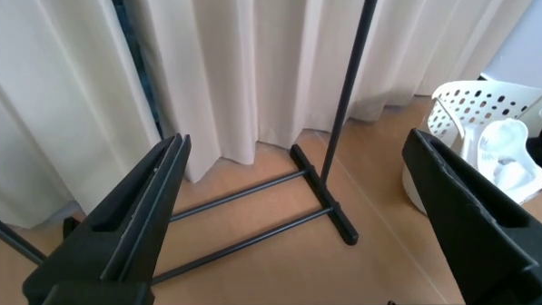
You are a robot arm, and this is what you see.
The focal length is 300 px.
Does the camera see the surface at (460,65) from a shorter distance than the surface at (258,246)? no
Depth-wise, which is further back, the surface at (382,134) or the surface at (69,121)? Use a full sentence. As for the surface at (382,134) and the surface at (69,121), the farther away is the surface at (382,134).
How far away from the viewer does the surface at (268,65) sit? Use meters. A rough figure will do. Use a full sentence. The z-distance from the camera to the surface at (268,65) is 0.85 m.
Which has the lower depth value, the surface at (511,77) or the surface at (334,290)? Use a full sentence. Between the surface at (334,290) and the surface at (511,77), the nearer to the camera turns out to be the surface at (334,290).
What is the true 3D distance from the surface at (460,65) to the surface at (511,77)? Use meters. A rough figure will do. Use a full sentence. From the surface at (460,65) to the surface at (511,77) it is 0.22 m.
